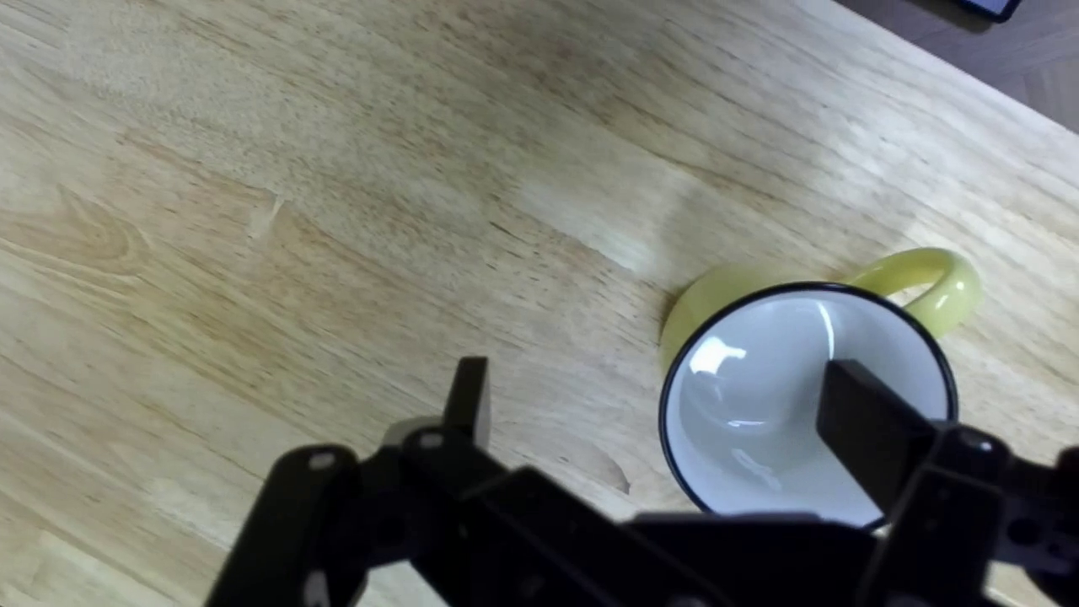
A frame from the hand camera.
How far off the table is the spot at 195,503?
0.0 cm
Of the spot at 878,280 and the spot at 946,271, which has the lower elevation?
the spot at 878,280
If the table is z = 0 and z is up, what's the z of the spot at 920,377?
7.9 cm
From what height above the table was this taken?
29.0 cm
